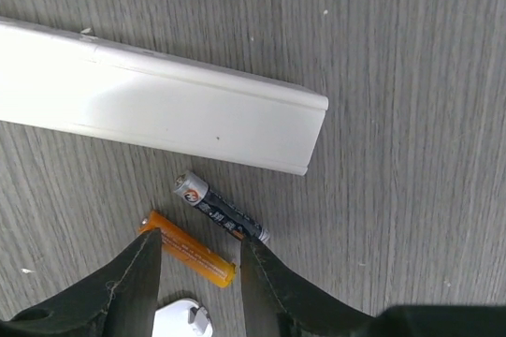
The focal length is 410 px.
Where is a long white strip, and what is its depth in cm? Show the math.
Pixel: (2, 69)
Opposite edges: (54, 128), (71, 33)
Size in the image = √((71 − 54)² + (128 − 33)²) = 97 px
Physical size ≈ 2.5 cm
Depth = focal length × physical size ÷ size in the image = 410 × 2.5 ÷ 97 = 10.6 cm
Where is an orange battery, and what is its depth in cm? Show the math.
Pixel: (180, 244)
Opposite edges: (144, 220), (232, 280)
Size in the image = √((232 − 144)² + (280 − 220)²) = 107 px
Physical size ≈ 4.4 cm
Depth = focal length × physical size ÷ size in the image = 410 × 4.4 ÷ 107 = 16.9 cm
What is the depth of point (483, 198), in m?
0.173
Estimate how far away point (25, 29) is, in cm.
10.2
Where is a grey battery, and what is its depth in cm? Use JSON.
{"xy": [192, 188], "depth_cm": 14.6}
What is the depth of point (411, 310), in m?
0.034
